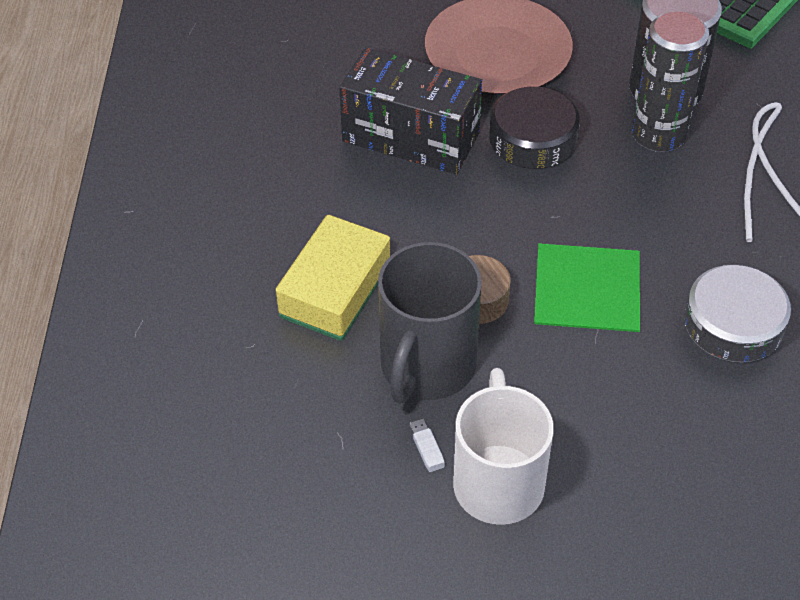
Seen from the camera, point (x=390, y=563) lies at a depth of 41.0 inches.
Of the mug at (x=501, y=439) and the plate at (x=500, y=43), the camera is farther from the plate.
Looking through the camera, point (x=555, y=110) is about 51.3 inches away.
